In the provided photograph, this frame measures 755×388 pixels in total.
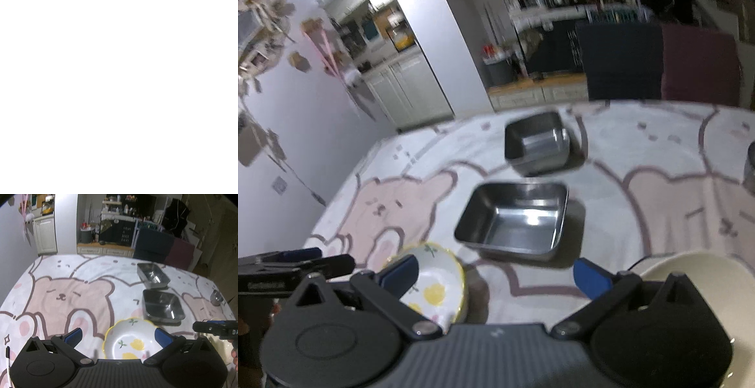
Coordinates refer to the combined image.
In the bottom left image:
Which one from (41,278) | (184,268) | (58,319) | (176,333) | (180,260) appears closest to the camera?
(58,319)

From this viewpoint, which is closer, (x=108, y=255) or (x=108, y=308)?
(x=108, y=308)

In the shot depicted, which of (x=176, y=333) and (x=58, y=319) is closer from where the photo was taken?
(x=58, y=319)

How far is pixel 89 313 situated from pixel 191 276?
2.046ft

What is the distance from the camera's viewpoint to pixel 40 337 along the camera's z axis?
0.229 meters

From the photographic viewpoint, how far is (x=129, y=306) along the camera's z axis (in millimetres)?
343

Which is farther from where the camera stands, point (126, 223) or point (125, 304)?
point (126, 223)

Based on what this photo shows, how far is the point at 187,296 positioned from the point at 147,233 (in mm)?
825

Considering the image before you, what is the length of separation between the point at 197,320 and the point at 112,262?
0.452 m

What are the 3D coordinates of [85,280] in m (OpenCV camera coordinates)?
(-0.122, -0.085, 0.394)

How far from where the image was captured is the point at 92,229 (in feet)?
5.532

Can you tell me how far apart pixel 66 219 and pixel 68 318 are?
1.985m

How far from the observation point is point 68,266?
443mm

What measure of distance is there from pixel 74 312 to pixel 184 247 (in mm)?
2109

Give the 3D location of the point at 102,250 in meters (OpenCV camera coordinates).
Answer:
(-0.315, -0.988, 1.917)

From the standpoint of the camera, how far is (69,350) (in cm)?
7.1

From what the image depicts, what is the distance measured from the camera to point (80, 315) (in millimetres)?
296

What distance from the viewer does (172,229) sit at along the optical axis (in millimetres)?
1473

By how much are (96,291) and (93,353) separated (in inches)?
7.99

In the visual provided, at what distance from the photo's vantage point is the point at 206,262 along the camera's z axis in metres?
2.326

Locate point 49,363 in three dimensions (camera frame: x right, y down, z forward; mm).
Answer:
(-42, 36, 50)

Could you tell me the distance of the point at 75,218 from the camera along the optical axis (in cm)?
137.4

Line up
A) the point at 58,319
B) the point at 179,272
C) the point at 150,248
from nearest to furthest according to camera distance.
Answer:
the point at 58,319 < the point at 179,272 < the point at 150,248
